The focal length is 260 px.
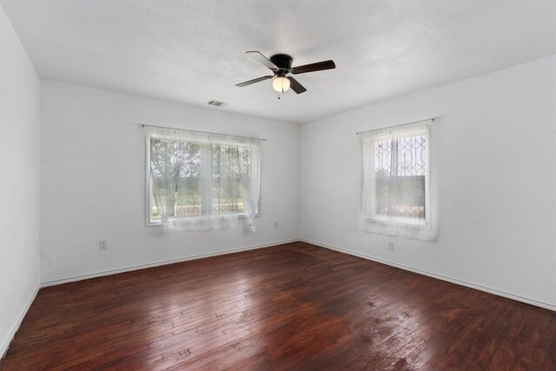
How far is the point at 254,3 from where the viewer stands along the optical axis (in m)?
1.92

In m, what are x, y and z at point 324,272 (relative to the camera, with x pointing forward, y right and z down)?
(3.80, 0.68, 1.27)

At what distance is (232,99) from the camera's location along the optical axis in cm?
407

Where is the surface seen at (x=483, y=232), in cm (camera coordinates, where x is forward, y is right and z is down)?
(316, 250, 57)

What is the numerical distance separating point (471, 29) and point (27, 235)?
4687 millimetres

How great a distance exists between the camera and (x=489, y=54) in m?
2.67

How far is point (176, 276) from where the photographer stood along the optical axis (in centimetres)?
362

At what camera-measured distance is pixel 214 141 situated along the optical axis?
4.62 metres

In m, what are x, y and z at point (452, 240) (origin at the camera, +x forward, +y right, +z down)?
(3.42, 2.29, 0.72)

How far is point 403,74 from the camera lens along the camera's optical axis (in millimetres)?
3158

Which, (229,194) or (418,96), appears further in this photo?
(229,194)

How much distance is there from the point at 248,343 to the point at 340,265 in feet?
7.76

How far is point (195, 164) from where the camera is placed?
4.40m

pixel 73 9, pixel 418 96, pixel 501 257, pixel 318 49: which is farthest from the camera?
pixel 418 96

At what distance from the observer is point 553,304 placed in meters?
2.66

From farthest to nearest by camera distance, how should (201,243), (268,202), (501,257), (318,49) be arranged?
(268,202) → (201,243) → (501,257) → (318,49)

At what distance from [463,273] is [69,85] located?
18.7 ft

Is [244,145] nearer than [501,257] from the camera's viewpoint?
No

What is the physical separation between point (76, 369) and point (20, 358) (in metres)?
0.51

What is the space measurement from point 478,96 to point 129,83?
446cm

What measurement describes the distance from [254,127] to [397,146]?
8.70 feet

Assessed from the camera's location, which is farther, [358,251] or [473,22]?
[358,251]

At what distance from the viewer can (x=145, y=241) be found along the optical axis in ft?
13.1
